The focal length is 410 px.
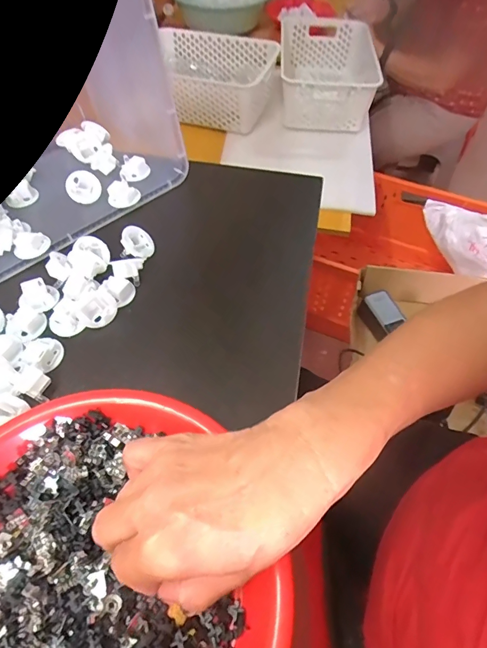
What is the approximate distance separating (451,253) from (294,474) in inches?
34.64

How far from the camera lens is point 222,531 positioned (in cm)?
18.9

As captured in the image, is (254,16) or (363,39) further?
(254,16)

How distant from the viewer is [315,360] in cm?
124.8

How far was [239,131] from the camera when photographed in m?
0.922

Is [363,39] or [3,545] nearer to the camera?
[3,545]

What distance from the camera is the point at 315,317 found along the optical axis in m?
1.162

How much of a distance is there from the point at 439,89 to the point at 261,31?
1.879ft

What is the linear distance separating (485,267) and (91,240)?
0.787 meters

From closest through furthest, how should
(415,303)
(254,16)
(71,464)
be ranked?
(71,464)
(415,303)
(254,16)

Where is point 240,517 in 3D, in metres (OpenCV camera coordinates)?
(-0.001, 0.090, 0.191)

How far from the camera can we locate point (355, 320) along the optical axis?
32.30 inches

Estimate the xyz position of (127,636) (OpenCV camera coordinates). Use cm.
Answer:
(-6.5, 17.4, 22.9)

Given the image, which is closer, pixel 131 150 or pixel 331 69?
pixel 131 150

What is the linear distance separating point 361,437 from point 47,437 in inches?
8.27

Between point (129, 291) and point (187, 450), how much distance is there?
0.199m

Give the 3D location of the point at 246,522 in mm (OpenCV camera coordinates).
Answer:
(2, 92, 191)

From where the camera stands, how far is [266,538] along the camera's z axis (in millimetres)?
193

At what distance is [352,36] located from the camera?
98.1 centimetres

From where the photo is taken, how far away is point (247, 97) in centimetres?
83.4

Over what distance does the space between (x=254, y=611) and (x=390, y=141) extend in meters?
1.448

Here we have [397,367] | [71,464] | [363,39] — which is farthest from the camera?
[363,39]

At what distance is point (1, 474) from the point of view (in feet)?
0.909
